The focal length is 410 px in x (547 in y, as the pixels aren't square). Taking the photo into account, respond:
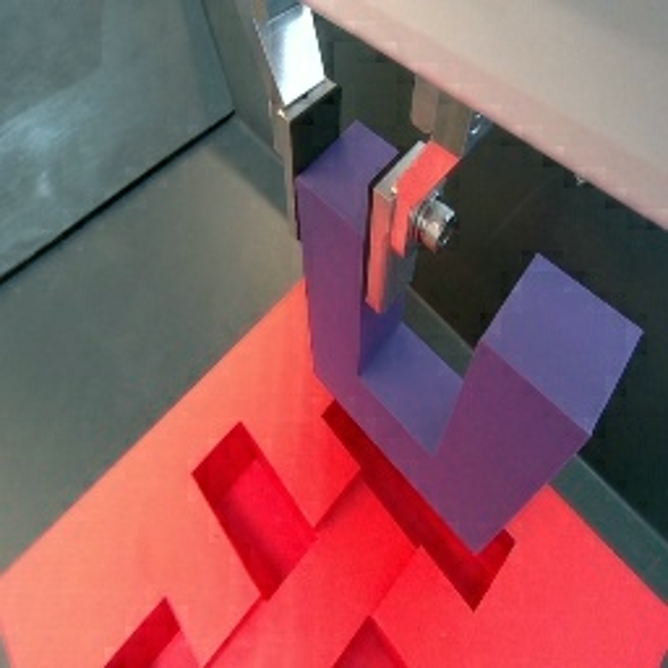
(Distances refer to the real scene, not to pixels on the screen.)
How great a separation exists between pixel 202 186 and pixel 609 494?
0.375 meters

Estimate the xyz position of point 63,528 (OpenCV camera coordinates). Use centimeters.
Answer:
(-13.6, 7.6, 20.9)

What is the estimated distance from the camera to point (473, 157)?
25.8cm

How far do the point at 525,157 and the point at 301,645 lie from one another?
23.1 cm

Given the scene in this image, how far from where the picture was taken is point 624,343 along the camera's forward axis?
104 millimetres

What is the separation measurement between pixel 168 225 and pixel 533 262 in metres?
0.332

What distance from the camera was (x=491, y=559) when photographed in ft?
0.740

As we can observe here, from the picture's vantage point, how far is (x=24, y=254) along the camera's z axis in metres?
0.355

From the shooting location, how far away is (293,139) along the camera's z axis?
0.129m

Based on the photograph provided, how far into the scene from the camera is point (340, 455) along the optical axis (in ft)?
0.720

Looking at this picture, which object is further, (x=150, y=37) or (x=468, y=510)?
(x=150, y=37)

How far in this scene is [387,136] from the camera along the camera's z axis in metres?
0.291

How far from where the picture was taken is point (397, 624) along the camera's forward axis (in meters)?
0.184

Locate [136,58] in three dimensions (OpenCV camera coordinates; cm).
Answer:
(-18.3, -19.9, 39.0)

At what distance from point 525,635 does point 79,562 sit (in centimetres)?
21.4

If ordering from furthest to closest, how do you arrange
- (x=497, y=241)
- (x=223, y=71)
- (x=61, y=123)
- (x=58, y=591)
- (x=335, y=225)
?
(x=223, y=71) > (x=61, y=123) > (x=497, y=241) > (x=58, y=591) > (x=335, y=225)

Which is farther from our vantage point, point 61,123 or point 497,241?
point 61,123

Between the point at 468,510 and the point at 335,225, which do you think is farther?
the point at 468,510

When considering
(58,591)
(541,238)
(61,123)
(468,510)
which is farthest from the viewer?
(61,123)

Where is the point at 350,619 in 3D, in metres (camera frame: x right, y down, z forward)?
(0.012, 0.104, 0.195)

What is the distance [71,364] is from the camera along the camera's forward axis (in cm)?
31.4

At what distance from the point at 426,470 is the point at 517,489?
48 millimetres

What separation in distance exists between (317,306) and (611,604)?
0.550 feet
